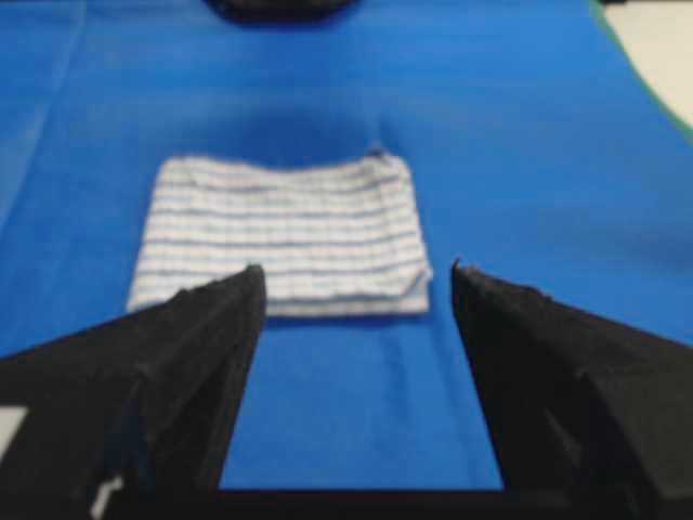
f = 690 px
Of the surface at 593,262 and the surface at 160,20, the one sitting further away is the surface at 160,20.
The camera sees the surface at 651,180 at a depth of 51 cm.
Looking through the camera, the surface at 380,237 is about 46 cm away.
The surface at 558,326 and the surface at 651,180 are 46 cm apart.
Between the surface at 602,245 and the surface at 558,326, the lens is nearest to the surface at 558,326.
Between the surface at 380,237 and the surface at 405,297, the distance is 5 cm.
In camera coordinates, the surface at 405,297 has a depth of 42 cm.
